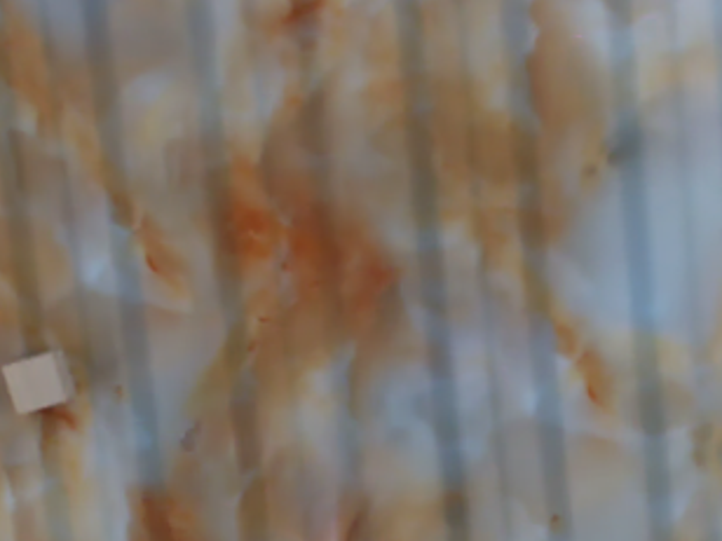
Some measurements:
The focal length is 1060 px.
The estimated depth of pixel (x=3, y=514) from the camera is 0.410 m.
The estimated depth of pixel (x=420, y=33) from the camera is 0.422 m.
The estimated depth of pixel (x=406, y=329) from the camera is 0.426 m.
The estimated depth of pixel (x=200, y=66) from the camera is 0.413 m.
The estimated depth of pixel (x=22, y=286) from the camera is 0.408 m.
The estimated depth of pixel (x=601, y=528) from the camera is 0.437 m.
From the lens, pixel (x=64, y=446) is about 0.412 m away.
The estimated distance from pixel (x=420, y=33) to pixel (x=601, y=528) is 0.209 m.
